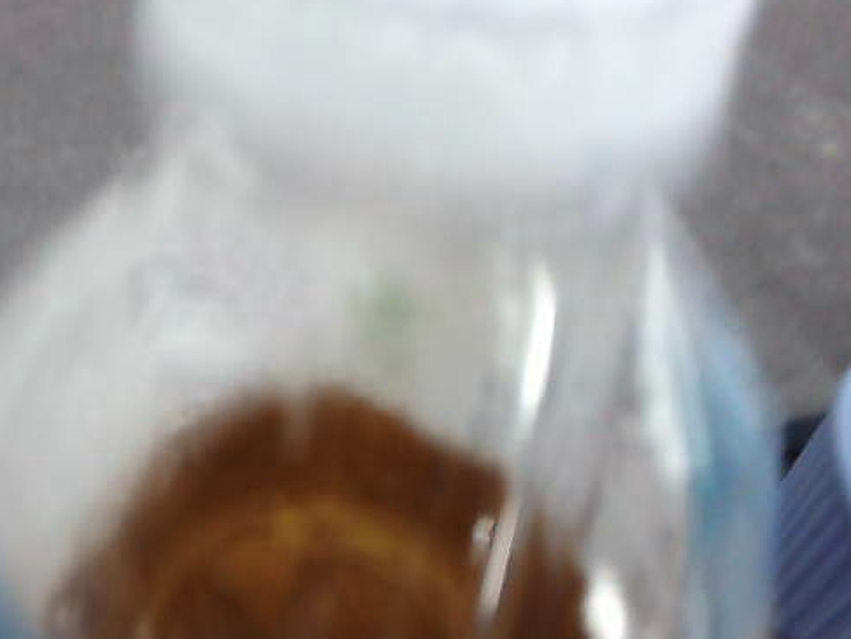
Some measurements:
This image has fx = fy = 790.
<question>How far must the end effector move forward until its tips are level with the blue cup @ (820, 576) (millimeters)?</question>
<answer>14 mm.</answer>
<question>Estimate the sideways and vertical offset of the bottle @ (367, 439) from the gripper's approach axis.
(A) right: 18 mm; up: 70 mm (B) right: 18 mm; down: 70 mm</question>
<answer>B</answer>
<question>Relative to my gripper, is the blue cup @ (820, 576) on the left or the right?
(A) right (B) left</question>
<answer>A</answer>
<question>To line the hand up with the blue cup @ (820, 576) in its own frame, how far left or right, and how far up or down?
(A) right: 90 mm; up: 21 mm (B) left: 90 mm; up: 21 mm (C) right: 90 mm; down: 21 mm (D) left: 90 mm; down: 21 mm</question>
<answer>C</answer>
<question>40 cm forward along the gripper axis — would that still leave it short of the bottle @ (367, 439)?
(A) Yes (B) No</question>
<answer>B</answer>
